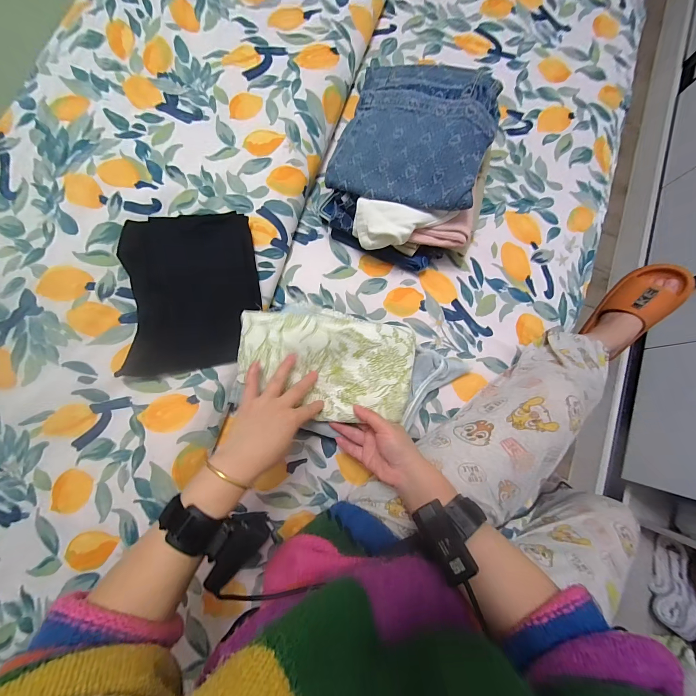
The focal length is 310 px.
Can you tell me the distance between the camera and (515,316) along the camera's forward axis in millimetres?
523

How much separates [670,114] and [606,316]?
103.8 centimetres

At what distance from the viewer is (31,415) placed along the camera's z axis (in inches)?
16.68

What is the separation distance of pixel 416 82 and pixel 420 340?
0.406 meters

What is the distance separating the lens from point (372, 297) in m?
0.521

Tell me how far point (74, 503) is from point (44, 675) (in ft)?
0.873

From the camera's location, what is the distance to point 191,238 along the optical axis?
17.39 inches

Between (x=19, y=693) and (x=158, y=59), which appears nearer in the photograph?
(x=19, y=693)

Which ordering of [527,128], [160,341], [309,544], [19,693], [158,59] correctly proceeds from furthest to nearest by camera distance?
[527,128] → [158,59] → [160,341] → [309,544] → [19,693]

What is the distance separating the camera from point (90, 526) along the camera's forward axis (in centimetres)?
39.6

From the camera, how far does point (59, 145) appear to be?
18.81 inches

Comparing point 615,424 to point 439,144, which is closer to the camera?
point 439,144

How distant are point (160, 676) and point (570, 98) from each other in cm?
97.1

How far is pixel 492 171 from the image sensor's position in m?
0.556

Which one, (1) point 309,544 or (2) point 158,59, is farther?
(2) point 158,59

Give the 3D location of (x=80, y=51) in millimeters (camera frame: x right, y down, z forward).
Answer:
(-438, -485, 501)

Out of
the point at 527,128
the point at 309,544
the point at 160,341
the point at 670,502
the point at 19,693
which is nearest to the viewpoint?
the point at 19,693

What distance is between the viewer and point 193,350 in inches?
18.00

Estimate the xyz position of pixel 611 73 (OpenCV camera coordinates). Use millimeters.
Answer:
(514, -534, 595)

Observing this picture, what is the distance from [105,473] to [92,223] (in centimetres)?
36.2

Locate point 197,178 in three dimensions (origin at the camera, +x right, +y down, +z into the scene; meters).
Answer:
(-0.240, -0.270, 0.487)

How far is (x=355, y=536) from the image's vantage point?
1.319 feet

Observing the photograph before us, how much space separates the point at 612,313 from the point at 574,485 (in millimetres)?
588
